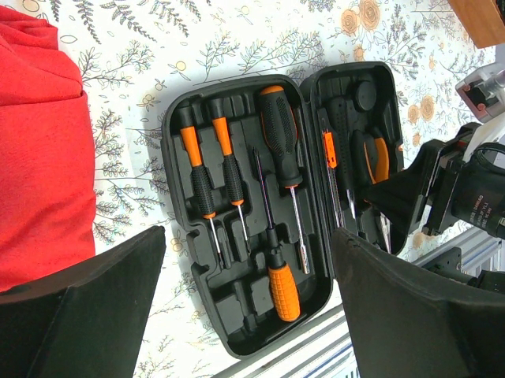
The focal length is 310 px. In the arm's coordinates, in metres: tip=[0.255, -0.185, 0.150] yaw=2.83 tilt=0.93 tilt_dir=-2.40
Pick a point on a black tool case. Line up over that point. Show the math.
Black tool case: at (248, 324)
Spot straight below the gripper: (160, 200)
Gap right in the picture ~ 0.078 m
Gap up in the picture ~ -0.129 m
Picture right, in the arm's axes = (cos(yaw), sin(yaw)) = (cos(2.83), sin(2.83)) = (-0.952, 0.307)
Picture up, in the arm's axes = (-sin(yaw), cos(yaw)) = (-0.307, -0.952)
Move = gap right * picture right + gap up * picture up = 0.078 * (-0.952, 0.307) + (-0.129) * (-0.307, -0.952) = (-0.035, 0.147) m
New position = tip + move = (0.255, -0.185) + (-0.035, 0.147) = (0.220, -0.038) m
Distance to move = sqrt((-0.035)**2 + 0.147**2) = 0.151 m
Lined up already (within 0.02 m)? 0.151 >= 0.02, so no
